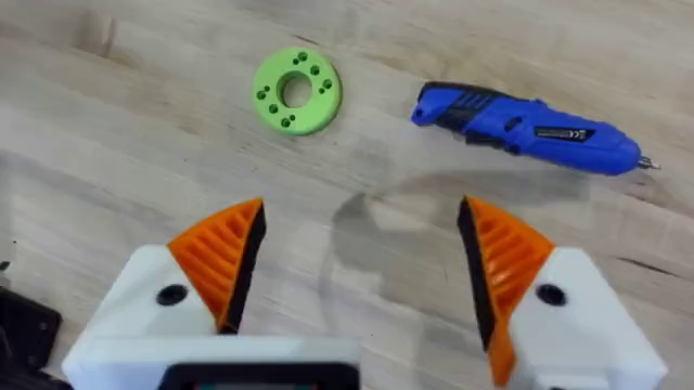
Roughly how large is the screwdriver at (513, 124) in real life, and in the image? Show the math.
Physical size ≈ 19.1 cm
Endpoints: (418, 101), (642, 155)
Size in pixels = √((642 − 418)² + (155 − 101)²) = 230 px
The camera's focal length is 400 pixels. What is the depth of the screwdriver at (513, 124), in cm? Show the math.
Distance = focal length × physical size ÷ size in pixels = 400 × 19.1 ÷ 230 = 33.2 cm
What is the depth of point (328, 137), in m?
0.416
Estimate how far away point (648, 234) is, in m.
0.381
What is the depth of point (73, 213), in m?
0.449
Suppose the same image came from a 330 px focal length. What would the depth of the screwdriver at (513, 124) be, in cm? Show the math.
Distance = focal length × physical size ÷ size in pixels = 330 × 19.1 ÷ 230 = 27.4 cm
